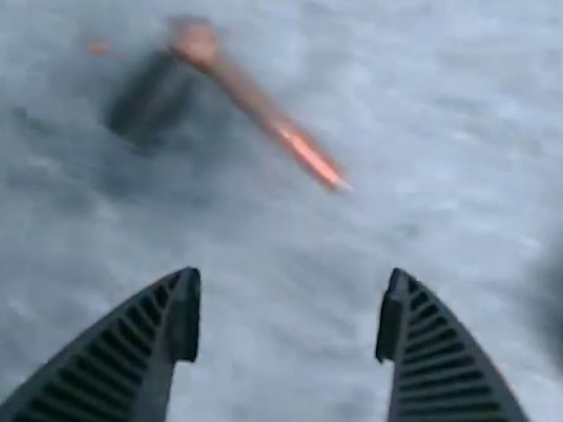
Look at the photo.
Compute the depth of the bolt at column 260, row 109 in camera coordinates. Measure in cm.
20.3
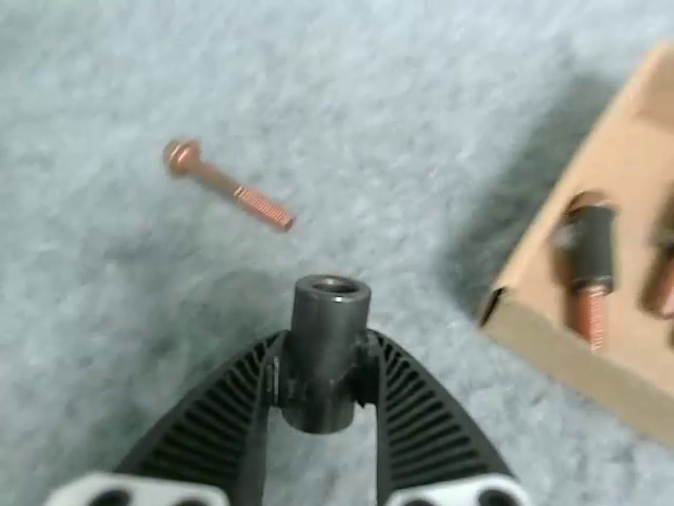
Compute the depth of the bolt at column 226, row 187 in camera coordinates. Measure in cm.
23.1
